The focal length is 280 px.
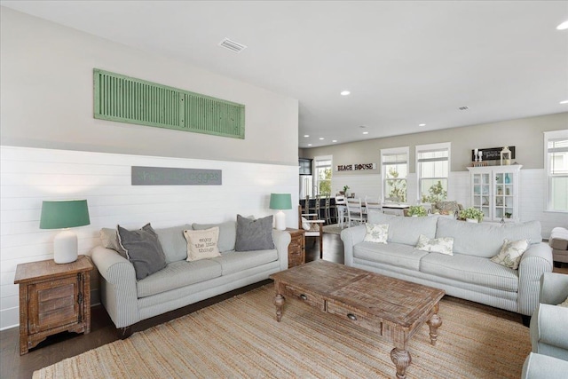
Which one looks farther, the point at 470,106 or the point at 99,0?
the point at 470,106

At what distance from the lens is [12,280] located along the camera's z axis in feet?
8.53

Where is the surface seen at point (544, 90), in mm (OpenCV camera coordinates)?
(4439, -1679, 4695)

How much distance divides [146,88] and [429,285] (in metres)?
4.19

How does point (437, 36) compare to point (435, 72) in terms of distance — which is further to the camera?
point (435, 72)

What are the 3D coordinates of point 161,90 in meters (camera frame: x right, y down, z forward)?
(-1.60, -1.28, 3.58)

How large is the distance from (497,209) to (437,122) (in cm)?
264

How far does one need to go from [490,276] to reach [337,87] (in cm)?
336

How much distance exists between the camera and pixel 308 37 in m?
3.03

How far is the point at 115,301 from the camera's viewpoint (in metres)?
2.39

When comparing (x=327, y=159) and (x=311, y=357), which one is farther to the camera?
(x=327, y=159)

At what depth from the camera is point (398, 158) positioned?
8.92 meters

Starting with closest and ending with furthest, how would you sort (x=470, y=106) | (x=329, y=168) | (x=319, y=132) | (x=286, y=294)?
1. (x=286, y=294)
2. (x=470, y=106)
3. (x=319, y=132)
4. (x=329, y=168)

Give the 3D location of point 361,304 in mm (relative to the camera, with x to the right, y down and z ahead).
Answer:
(596, 885, 2113)

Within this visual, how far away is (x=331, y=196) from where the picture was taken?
35.1 feet

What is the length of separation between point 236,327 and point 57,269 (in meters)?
1.67

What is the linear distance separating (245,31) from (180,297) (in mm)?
2847

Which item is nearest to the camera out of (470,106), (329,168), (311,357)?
(311,357)

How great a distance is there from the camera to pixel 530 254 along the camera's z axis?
8.79 ft

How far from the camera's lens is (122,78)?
3.27 meters

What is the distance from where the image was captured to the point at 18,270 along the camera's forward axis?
7.84 ft

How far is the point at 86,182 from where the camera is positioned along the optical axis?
2984 millimetres

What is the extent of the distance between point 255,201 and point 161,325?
238 cm
